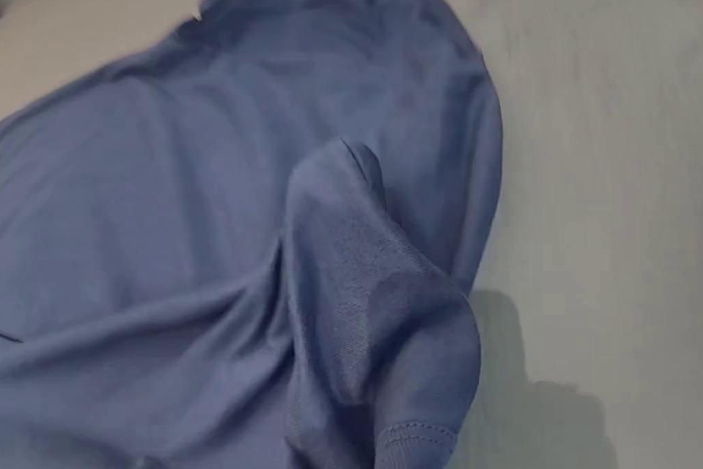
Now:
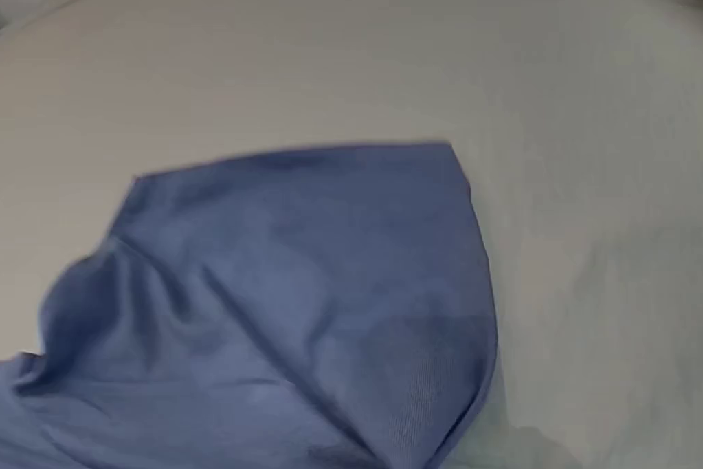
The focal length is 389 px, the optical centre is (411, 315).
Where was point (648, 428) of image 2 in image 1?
[554, 27]
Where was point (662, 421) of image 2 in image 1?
[564, 26]
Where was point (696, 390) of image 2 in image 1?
[587, 20]
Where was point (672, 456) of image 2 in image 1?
[575, 39]
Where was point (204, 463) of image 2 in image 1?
[299, 46]
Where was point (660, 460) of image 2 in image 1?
[567, 39]
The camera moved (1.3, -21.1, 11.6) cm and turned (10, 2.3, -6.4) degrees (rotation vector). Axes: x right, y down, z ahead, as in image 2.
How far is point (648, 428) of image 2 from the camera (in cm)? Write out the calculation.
Match in image 1: (554, 27)
Lens distortion: too large to triangulate
Depth by eye ≈ 14.9 cm
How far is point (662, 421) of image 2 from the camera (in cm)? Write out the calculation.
Match in image 1: (564, 26)
Lens distortion: too large to triangulate
Depth by eye ≈ 15.1 cm
